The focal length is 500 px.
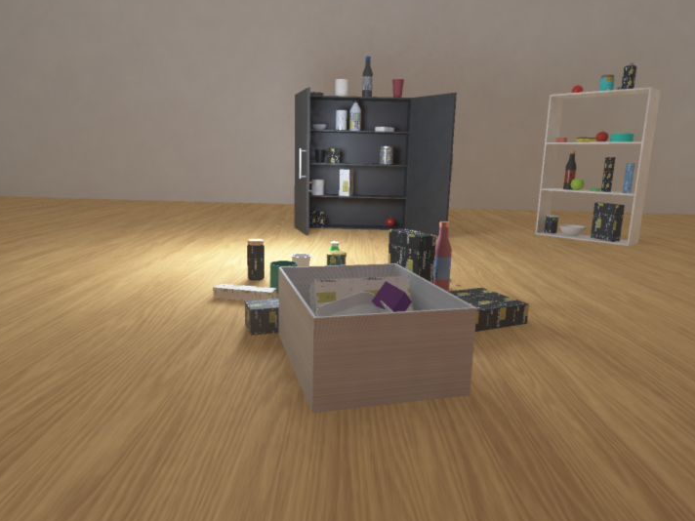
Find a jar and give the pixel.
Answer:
(255, 260)

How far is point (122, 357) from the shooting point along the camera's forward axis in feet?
3.488

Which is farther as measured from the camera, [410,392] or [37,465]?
[410,392]

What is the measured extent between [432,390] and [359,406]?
140mm

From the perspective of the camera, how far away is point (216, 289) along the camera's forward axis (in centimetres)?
151.9

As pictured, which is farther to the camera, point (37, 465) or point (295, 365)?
point (295, 365)

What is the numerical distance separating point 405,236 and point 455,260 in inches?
28.45

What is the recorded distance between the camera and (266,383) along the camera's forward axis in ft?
3.142

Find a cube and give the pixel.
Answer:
(391, 298)

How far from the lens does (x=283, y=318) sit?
1.143m

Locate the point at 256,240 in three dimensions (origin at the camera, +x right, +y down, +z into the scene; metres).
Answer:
(-0.319, -0.070, 1.750)

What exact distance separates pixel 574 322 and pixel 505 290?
0.353m

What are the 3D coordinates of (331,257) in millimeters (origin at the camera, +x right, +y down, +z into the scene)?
(-53, -11, 1653)

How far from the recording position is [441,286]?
1687 mm

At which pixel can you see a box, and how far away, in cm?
(243,293), 150.2 cm

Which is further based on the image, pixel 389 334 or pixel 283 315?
pixel 283 315

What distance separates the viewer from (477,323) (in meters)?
1.285

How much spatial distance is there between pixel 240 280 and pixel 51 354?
75.1cm

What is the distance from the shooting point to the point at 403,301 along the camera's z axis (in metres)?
0.996

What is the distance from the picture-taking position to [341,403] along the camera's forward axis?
0.864 m

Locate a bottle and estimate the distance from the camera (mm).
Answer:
(442, 258), 1669 mm
